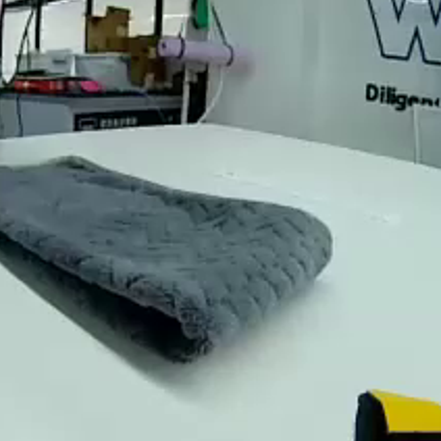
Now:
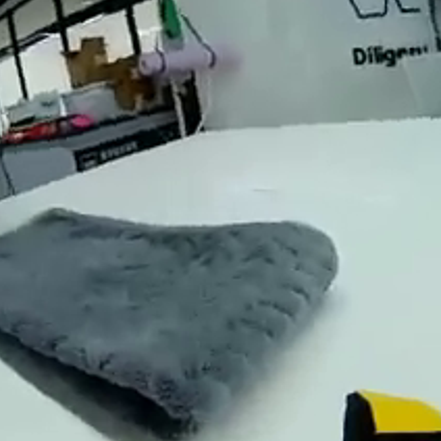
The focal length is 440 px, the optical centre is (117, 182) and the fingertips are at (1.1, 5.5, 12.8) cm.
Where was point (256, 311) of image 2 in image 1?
[268, 269]
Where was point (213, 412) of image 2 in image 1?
[223, 339]
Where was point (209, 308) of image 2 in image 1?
[224, 259]
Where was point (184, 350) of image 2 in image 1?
[205, 284]
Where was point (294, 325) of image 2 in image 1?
[292, 291]
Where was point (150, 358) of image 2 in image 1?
[177, 283]
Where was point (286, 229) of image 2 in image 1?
[295, 214]
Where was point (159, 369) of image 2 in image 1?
[185, 292]
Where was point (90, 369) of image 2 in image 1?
[114, 287]
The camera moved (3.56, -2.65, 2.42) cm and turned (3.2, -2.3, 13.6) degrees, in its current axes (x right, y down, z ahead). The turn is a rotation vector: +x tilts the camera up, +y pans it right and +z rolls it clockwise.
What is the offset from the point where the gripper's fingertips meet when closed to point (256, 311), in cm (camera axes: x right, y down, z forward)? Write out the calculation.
Same point in image 1: (268, 269)
Lens distortion: too large to triangulate
Estimated depth: about 21.2 cm
Right of the camera: about 7.1 cm
Down from the camera: about 6.7 cm
From the fingertips = (right, down, depth) - fingertips = (7.1, 6.7, 21.2) - (1.1, 5.5, 12.8) = (6.0, 1.2, 8.4) cm
Between the fingers? no
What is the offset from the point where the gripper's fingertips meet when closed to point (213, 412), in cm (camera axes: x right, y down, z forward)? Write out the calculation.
Same point in image 1: (223, 339)
Lens distortion: too large to triangulate
Estimated depth: about 16.9 cm
Right of the camera: about 4.2 cm
Down from the camera: about 10.0 cm
From the fingertips = (right, down, depth) - fingertips = (4.2, 10.0, 16.9) - (1.1, 5.5, 12.8) = (3.1, 4.5, 4.1) cm
Between the fingers? no
